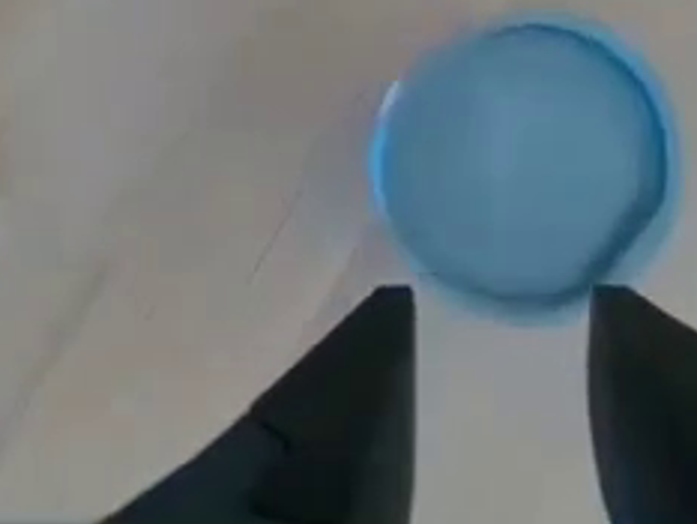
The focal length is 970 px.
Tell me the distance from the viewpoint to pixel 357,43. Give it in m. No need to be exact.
Around 0.22 m
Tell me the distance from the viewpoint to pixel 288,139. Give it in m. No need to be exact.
Around 0.23 m
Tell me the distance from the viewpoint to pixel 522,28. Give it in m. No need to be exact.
Around 0.20 m
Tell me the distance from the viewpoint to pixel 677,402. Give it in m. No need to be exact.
Around 0.08 m
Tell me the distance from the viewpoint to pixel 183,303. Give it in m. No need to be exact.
Around 0.23 m
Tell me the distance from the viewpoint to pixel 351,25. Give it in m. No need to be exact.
Around 0.22 m
